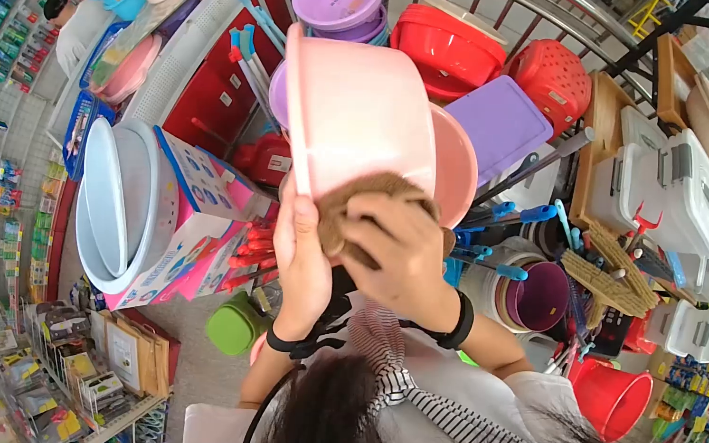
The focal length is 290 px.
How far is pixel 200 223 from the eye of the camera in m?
0.664

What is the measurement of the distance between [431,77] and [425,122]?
696 millimetres

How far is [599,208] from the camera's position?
2.329 feet

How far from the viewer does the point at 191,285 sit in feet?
2.885

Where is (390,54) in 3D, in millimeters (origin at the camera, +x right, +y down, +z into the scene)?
(39, -181, 276)

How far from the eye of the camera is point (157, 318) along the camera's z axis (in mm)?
1364

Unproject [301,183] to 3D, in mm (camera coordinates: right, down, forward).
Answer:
(-41, -30, 225)

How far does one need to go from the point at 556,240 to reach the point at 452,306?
0.946 meters

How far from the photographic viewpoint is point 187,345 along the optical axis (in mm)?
1302

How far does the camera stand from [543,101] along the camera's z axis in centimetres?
79.4

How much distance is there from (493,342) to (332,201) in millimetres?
276

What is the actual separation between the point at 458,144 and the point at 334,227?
49.0 centimetres

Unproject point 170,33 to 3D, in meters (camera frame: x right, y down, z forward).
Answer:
(-0.634, -0.640, 0.689)

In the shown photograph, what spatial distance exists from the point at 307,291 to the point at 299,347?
0.285 feet

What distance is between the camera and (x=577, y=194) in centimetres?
70.5

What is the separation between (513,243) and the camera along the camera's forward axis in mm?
898

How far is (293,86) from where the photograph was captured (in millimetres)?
213
